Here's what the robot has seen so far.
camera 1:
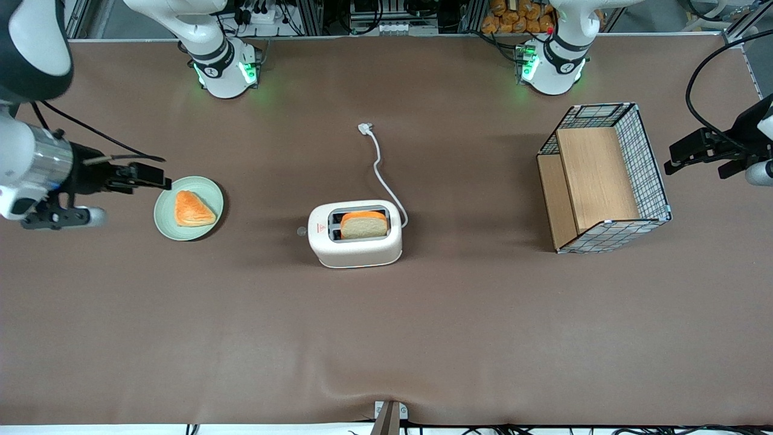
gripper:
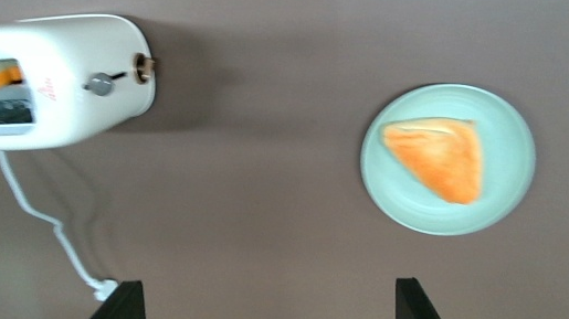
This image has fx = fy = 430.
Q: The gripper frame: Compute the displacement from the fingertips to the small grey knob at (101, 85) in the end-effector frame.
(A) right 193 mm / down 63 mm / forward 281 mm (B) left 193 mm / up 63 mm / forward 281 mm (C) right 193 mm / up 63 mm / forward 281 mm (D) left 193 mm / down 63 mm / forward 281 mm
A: B
